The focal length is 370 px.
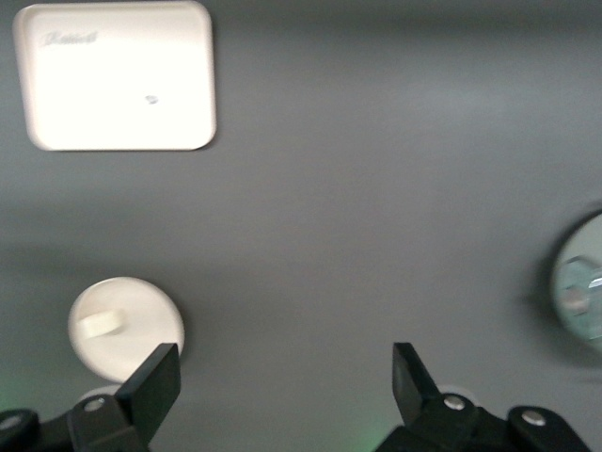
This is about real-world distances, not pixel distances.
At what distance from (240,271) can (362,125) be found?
32.2cm

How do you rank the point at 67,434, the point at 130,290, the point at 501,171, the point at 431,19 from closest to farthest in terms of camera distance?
the point at 67,434 < the point at 431,19 < the point at 501,171 < the point at 130,290

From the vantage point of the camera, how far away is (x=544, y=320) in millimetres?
635

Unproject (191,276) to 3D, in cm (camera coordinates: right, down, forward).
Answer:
(-19.9, 8.7, 64.7)

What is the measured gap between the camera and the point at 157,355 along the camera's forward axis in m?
0.140

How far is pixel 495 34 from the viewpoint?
0.551 metres

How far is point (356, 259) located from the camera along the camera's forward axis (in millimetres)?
628

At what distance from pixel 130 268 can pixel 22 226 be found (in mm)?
207

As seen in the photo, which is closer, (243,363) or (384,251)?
(384,251)

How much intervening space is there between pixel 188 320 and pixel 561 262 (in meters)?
0.642

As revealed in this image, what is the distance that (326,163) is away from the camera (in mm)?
600

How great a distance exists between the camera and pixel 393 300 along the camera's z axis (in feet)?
2.099

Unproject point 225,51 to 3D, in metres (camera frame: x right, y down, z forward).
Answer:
(-0.124, -0.279, 0.574)

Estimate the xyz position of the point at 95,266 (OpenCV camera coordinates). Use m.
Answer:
(-0.375, 0.071, 0.652)

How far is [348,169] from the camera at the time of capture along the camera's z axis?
1.969 ft

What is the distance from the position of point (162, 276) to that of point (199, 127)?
0.885ft

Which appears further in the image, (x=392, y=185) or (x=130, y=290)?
(x=130, y=290)

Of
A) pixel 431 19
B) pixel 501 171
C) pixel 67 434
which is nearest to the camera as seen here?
pixel 67 434

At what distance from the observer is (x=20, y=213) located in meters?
0.639

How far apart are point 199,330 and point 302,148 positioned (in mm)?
377

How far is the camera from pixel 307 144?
595 mm

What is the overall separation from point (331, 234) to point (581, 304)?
1.269ft

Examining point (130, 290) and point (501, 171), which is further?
point (130, 290)
